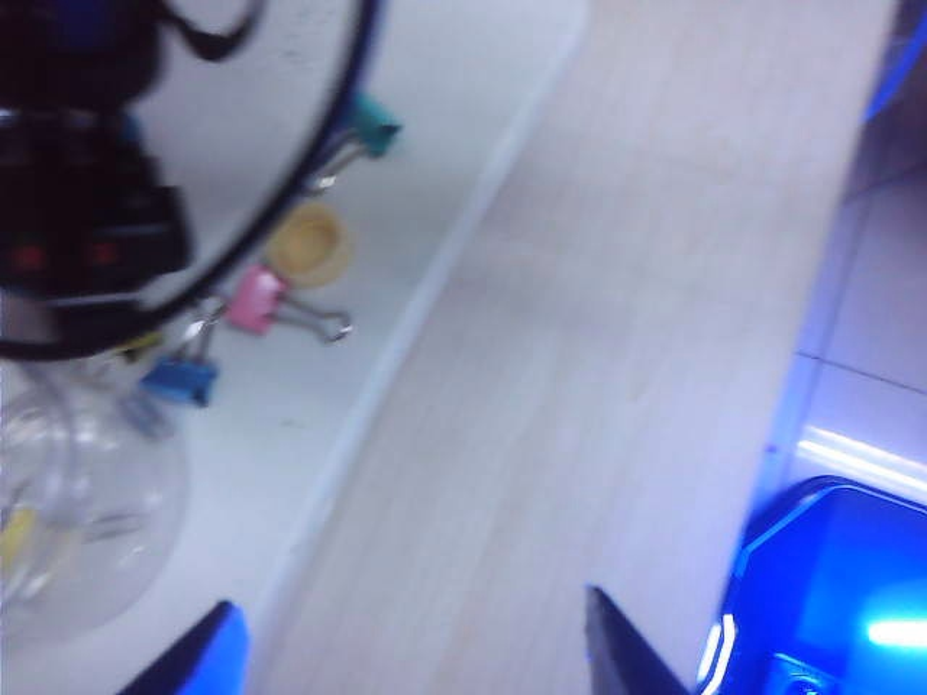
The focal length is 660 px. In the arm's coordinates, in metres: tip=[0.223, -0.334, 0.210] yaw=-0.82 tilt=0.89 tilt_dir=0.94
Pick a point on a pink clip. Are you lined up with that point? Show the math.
Pink clip: at (258, 296)
Spot straight below the gripper: (558, 606)
Error right in the image ≈ -0.112 m
Error up in the image ≈ 0.116 m
Image right, in the arm's axes = (cos(yaw), sin(yaw)) = (cos(-0.82), sin(-0.82)) = (0.682, -0.731)
Image up, in the arm's axes = (-sin(yaw), cos(yaw)) = (0.731, 0.682)
Move = error right × image right + error up × image up = -0.112 × (0.682, -0.731) + 0.116 × (0.731, 0.682) = (0.008, 0.161) m
Goal = tip + move = (0.223, -0.334) + (0.008, 0.161) = (0.231, -0.173) m
Length of the move = √(0.008² + 0.161²) = 0.161 m
Lined up (within 0.02 m)? 0.161 ≥ 0.02, so no
